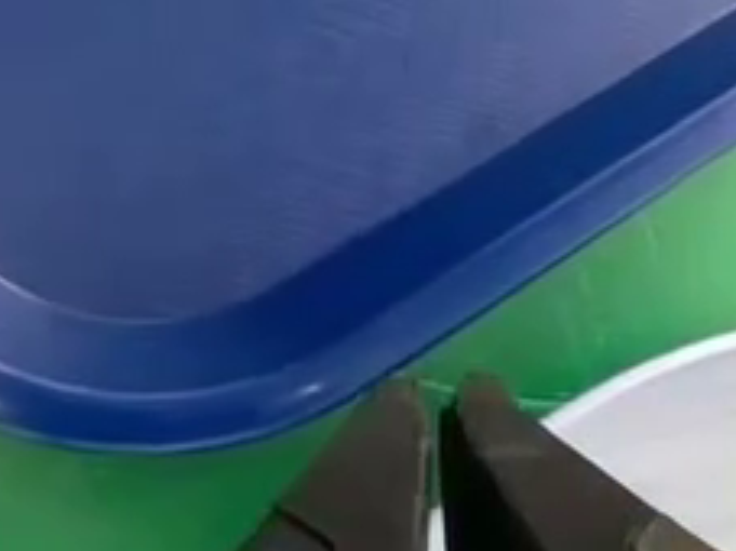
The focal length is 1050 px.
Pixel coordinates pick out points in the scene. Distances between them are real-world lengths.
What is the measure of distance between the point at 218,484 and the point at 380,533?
0.119 m

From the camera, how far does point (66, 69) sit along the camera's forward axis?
186 millimetres

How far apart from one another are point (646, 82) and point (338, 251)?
74 millimetres

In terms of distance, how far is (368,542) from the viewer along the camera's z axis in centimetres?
7.0

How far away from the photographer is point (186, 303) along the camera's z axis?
187 millimetres

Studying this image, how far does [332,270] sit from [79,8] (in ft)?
0.215

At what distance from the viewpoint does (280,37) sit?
0.198 meters

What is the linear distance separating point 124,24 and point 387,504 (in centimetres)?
13.7

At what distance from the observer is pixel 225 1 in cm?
19.5

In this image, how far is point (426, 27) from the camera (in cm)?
20.6

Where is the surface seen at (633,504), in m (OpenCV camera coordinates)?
(0.019, 0.017, 0.077)

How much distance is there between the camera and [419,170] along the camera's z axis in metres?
0.202

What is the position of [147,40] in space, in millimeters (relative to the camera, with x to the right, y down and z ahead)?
(-40, -43, 191)

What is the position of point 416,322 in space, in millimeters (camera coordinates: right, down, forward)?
(8, 8, 184)

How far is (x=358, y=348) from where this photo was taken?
18.1 cm

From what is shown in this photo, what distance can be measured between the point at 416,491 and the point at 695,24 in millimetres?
171

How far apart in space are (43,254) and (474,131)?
8.4cm

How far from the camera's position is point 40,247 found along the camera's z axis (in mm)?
182
